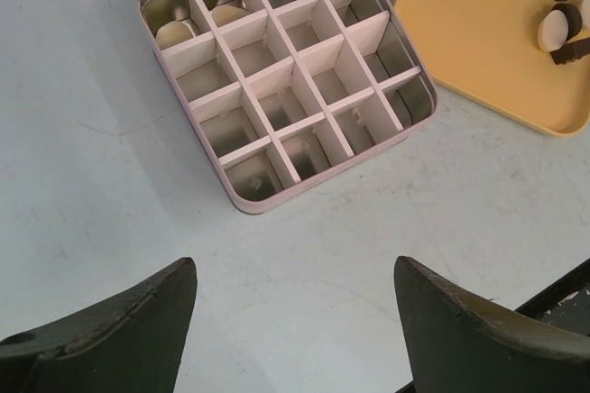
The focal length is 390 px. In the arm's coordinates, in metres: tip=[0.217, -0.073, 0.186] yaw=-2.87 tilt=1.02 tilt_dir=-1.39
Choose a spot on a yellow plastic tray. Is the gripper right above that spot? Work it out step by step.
Yellow plastic tray: at (471, 35)
Going straight down, the gripper lands at: (268, 265)
Error right in the picture ~ 0.200 m
Error up in the picture ~ 0.225 m
Picture right, in the arm's axes = (cos(yaw), sin(yaw)) = (cos(-2.87), sin(-2.87)) = (-0.963, -0.268)
Picture up, in the arm's axes = (-sin(yaw), cos(yaw)) = (0.268, -0.963)
Move = error right * picture right + error up * picture up = 0.200 * (-0.963, -0.268) + 0.225 * (0.268, -0.963) = (-0.132, -0.270) m
New position = tip + move = (0.217, -0.073) + (-0.132, -0.270) = (0.085, -0.343) m
Distance to move = sqrt((-0.132)**2 + (-0.270)**2) = 0.301 m
Lined up (within 0.02 m)? 0.301 >= 0.02, so no
